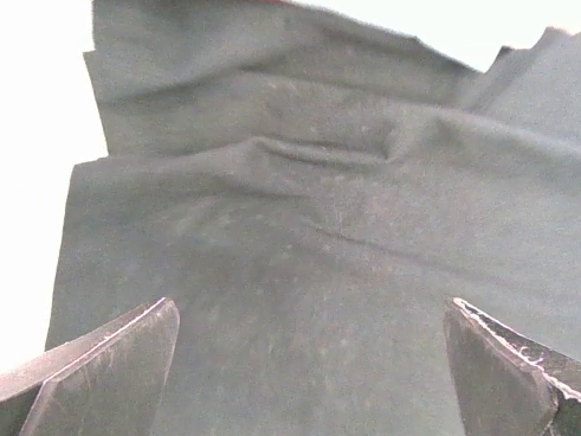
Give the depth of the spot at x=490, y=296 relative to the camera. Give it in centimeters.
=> 26.1 centimeters
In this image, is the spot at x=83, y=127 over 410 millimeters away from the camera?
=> nope
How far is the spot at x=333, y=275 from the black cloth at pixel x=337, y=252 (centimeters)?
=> 1.2 centimeters
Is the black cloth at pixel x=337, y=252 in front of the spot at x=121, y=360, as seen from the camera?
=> nope
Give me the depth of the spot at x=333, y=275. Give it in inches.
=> 9.5 inches
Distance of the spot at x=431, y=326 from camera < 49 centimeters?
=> yep
